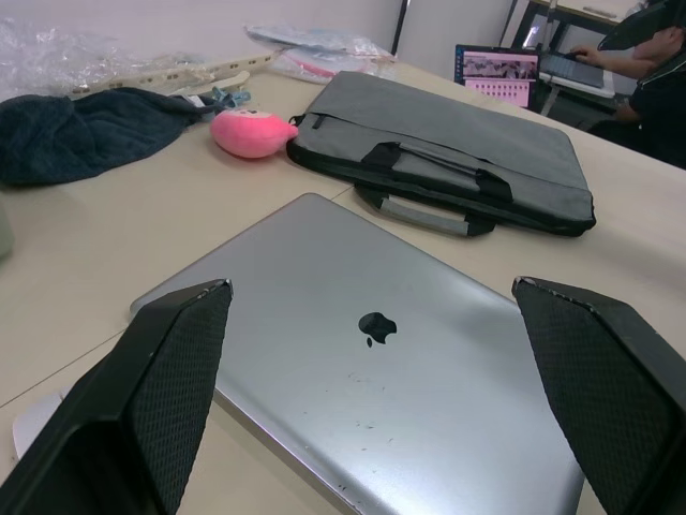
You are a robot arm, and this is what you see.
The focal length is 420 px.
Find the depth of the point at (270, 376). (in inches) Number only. 11.6
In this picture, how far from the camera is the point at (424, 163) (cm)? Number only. 49.7
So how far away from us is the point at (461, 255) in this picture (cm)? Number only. 42.4
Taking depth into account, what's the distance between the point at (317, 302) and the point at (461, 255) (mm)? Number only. 164
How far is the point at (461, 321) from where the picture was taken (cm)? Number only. 35.4
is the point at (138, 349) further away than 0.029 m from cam Yes
